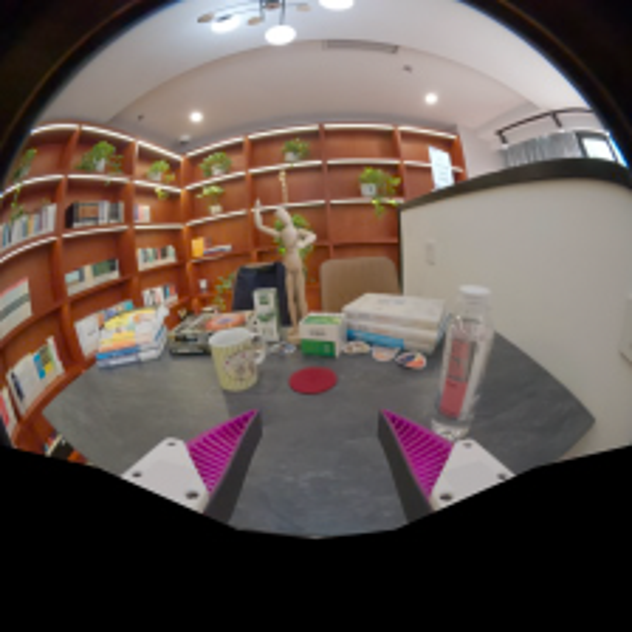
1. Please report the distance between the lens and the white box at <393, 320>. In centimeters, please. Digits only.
52.5
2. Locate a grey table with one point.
<317, 452>
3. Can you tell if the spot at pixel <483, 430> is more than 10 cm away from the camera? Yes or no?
Yes
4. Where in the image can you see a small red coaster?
<314, 379>
